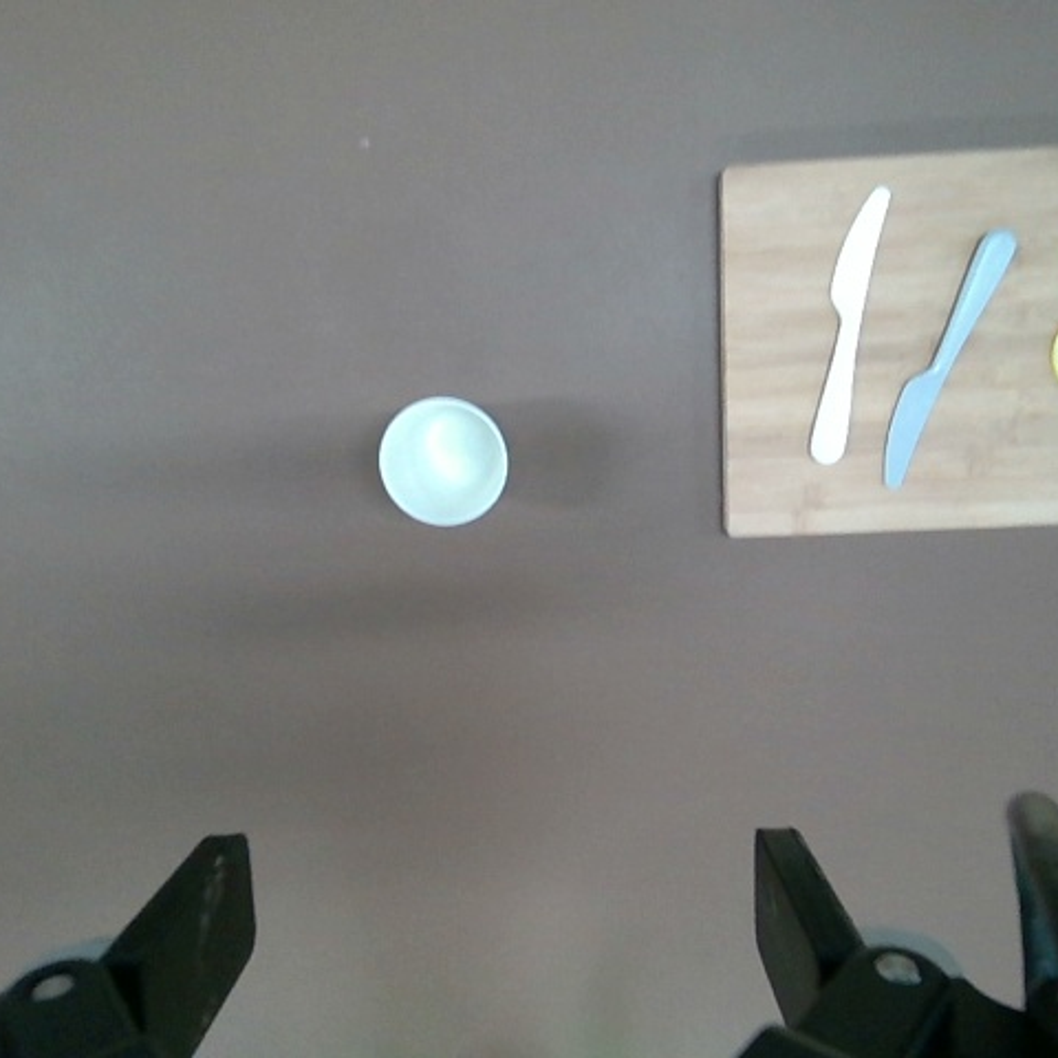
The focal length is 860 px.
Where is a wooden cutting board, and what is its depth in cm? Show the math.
Pixel: (1017, 452)
Opposite edges: (982, 153), (1000, 525)
Span in the image = √((1000 - 982)² + (525 - 153)²) = 372 px
Actual span ≈ 23.8 cm
Depth = focal length · actual span / span in the image = 860 · 23.8 / 372 = 55.0 cm
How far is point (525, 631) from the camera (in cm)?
61.2
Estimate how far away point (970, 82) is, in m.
0.526
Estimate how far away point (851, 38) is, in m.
0.524
